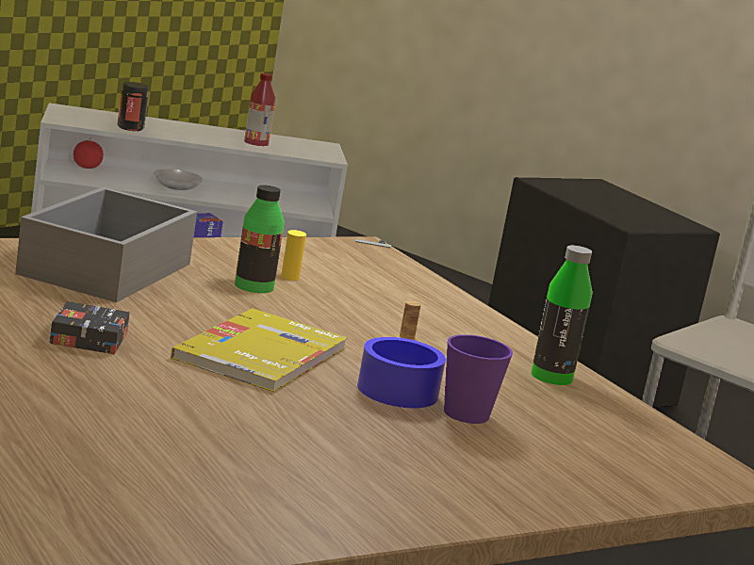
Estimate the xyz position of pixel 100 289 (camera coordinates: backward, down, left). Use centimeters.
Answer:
(-186.7, 0.9, 33.7)

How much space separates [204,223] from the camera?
12.589ft

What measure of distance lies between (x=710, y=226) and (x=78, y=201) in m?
3.312

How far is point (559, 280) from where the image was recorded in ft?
5.992

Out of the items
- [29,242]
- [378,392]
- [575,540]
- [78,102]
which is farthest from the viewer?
[78,102]

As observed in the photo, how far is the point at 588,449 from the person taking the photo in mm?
1672

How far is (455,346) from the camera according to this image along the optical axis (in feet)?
5.605

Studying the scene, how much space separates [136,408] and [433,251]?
162.27 inches

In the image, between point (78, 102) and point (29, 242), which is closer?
point (29, 242)

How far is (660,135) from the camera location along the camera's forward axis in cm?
502.9

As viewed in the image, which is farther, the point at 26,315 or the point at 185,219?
the point at 185,219

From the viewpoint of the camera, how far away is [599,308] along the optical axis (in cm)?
438.5

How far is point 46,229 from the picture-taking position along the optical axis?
1.871 m

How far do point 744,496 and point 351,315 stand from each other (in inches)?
22.63

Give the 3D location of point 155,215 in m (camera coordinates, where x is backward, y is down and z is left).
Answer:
(-2.046, -0.090, 0.295)

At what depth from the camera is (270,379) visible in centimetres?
167.5

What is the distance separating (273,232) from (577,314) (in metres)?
0.411
